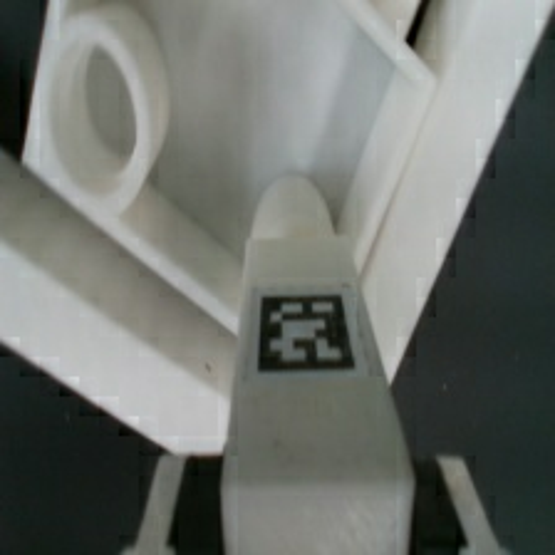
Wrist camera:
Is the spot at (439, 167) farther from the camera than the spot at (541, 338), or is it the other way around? The more distant is the spot at (541, 338).
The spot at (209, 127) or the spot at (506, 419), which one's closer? The spot at (209, 127) is closer to the camera.
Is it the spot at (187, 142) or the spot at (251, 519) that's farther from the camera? Looks like the spot at (187, 142).
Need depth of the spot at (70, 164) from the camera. The spot at (70, 164) sits about 4.7in away.
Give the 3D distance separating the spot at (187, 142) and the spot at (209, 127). I'd say 0.3in.
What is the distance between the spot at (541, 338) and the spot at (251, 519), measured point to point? Around 6.3in.
